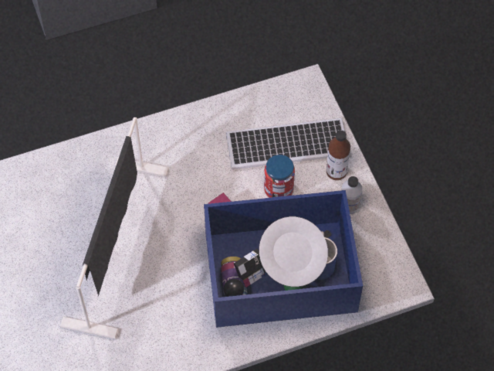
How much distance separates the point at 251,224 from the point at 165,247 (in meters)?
0.257

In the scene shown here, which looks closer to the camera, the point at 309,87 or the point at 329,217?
the point at 329,217

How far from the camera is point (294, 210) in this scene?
342.7 centimetres

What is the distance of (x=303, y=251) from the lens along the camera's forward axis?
3.343 meters

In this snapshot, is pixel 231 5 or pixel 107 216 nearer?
pixel 107 216

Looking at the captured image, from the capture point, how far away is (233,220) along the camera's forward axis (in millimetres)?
3437

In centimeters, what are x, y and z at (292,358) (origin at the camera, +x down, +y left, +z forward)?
(59.2, -15.5, 413.0)

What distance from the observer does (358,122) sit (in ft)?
15.165

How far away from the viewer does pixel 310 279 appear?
130.71 inches

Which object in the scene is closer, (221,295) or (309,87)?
(221,295)

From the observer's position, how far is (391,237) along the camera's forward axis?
3497mm

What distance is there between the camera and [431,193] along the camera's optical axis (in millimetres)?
4463

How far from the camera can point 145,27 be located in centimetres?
485.4

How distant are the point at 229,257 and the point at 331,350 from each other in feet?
2.973

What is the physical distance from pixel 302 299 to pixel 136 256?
0.522 m

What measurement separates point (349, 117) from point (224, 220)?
1.339 meters

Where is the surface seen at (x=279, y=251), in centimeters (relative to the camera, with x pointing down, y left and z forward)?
(18.2, -9.1, 333.0)
